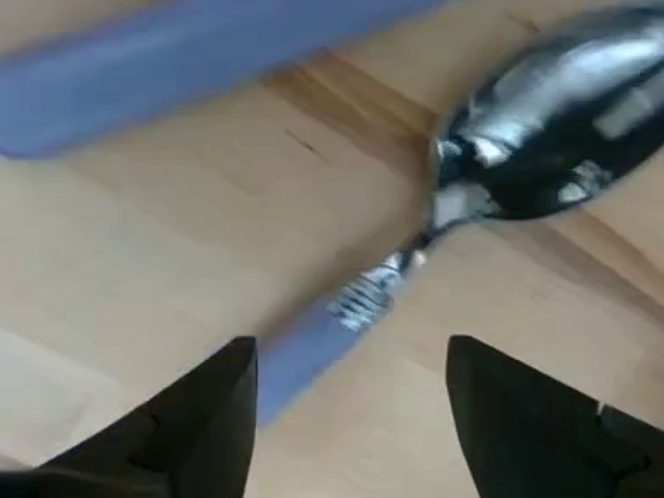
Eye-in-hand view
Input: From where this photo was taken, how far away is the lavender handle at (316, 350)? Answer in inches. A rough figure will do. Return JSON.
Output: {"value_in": 5}
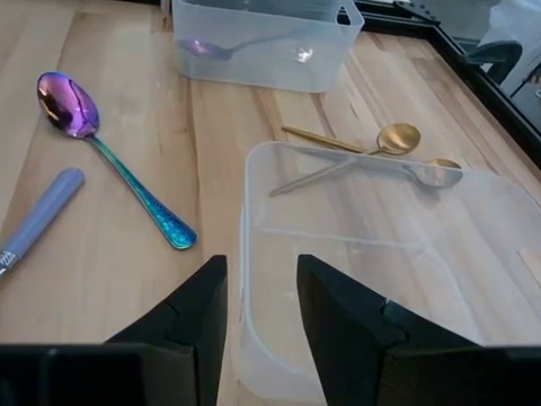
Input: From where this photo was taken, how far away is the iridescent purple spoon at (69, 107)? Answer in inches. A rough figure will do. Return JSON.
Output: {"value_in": 11}
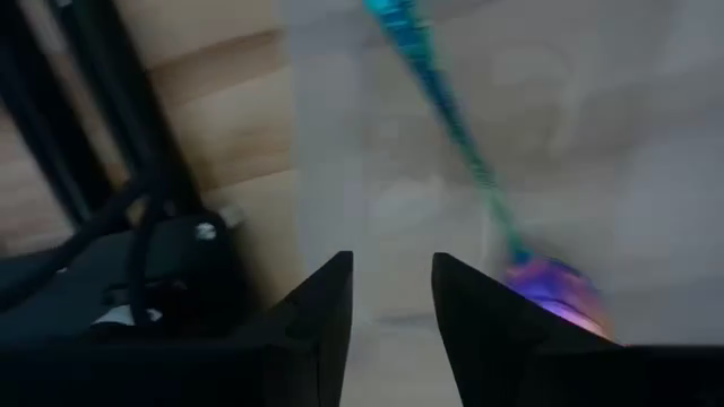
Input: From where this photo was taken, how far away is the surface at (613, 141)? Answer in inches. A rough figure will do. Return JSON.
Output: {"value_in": 6}
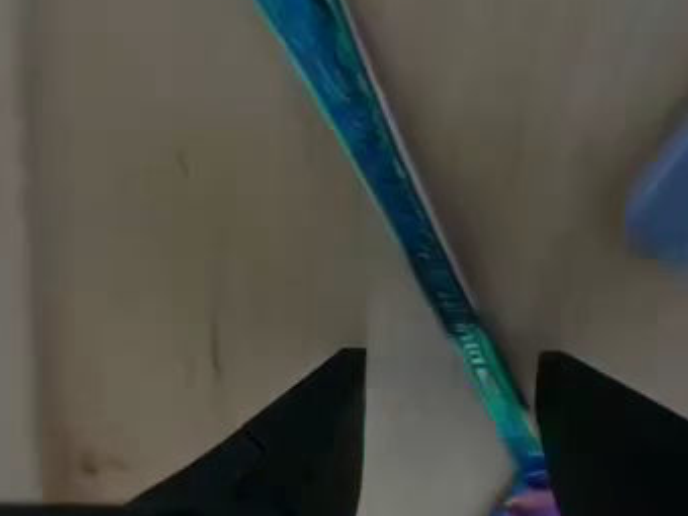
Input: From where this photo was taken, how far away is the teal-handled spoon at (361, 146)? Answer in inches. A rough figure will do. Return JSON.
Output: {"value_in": 4}
